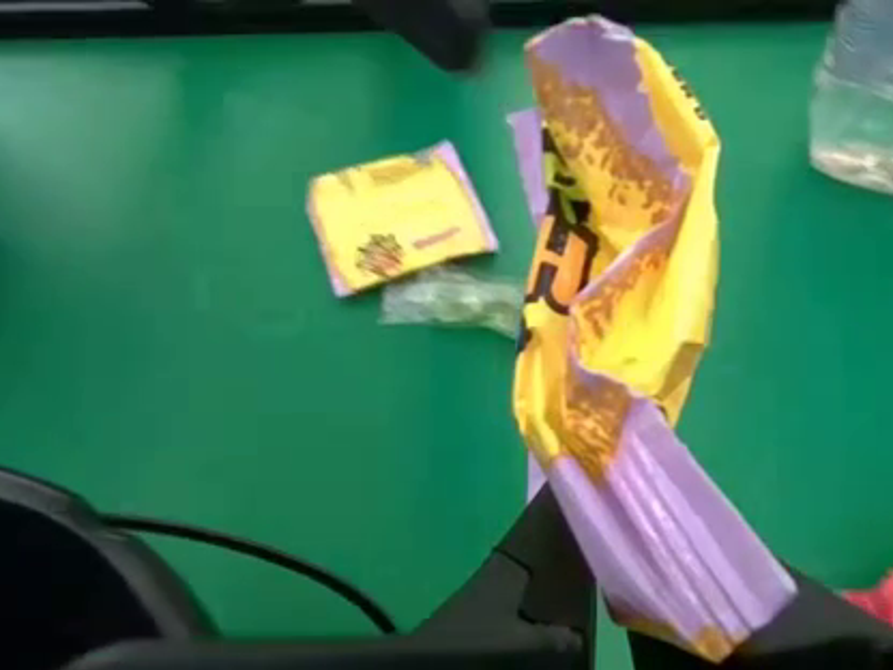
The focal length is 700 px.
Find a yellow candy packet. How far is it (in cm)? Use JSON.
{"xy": [396, 213], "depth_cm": 34.2}
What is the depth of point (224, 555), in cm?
26.1
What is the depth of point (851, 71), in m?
0.33
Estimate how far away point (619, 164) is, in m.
0.08
